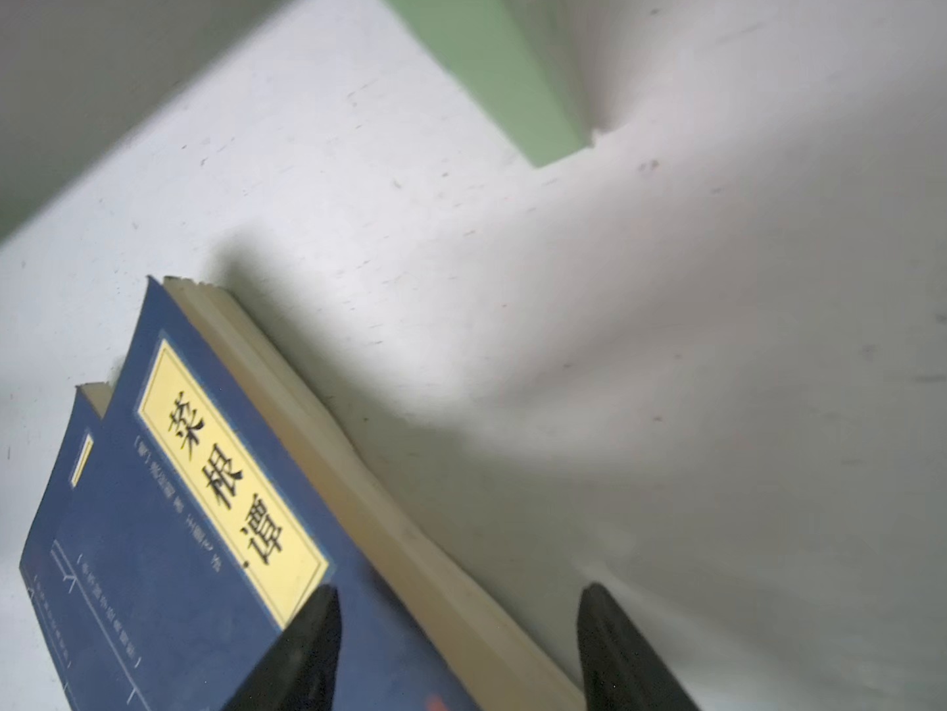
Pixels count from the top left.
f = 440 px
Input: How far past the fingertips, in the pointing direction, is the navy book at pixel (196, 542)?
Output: 1.7 inches
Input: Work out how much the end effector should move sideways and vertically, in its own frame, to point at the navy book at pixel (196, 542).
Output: left 3.4 inches and down 1.2 inches
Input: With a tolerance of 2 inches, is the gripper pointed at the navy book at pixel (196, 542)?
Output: no
